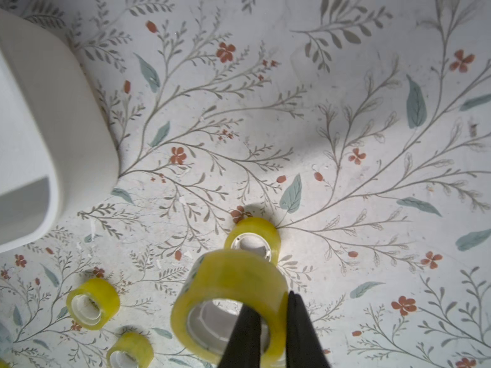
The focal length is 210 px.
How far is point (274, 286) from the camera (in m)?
0.083
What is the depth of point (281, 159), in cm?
17.9
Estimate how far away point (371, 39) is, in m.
0.151
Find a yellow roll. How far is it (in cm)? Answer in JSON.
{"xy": [88, 313], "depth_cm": 23.7}
